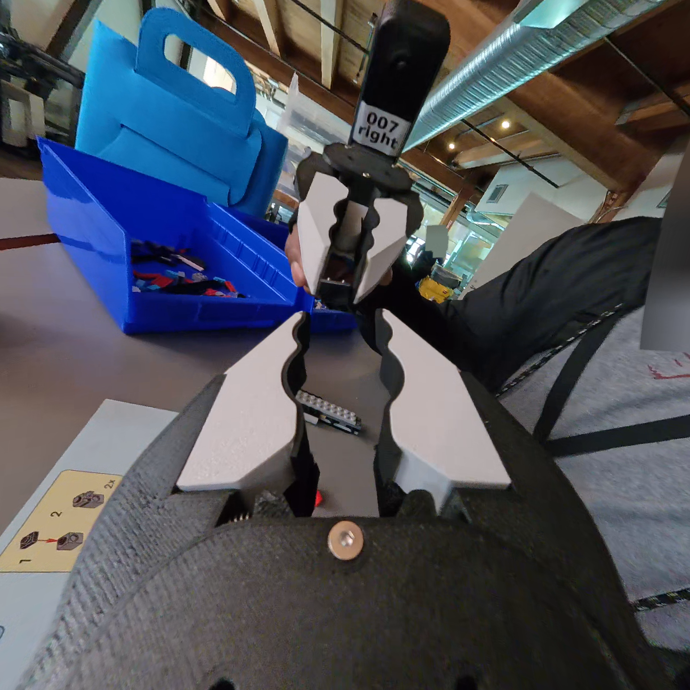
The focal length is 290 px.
How long would a straight line from the grey studded plate @ (328,405) to the spot at (650,26) be (m)? Reply in plain English.
=> About 4.275 m, straight-line.
Roughly how far is the spot at (51,84) from the table @ (74,354) in the actual scene (m)? Reply in plain English.
=> About 4.347 m apart.
Between the spot at (295,504) and the spot at (366,462), how much farther out is the latter (m)? Reply in plain English.
=> Approximately 0.078 m.
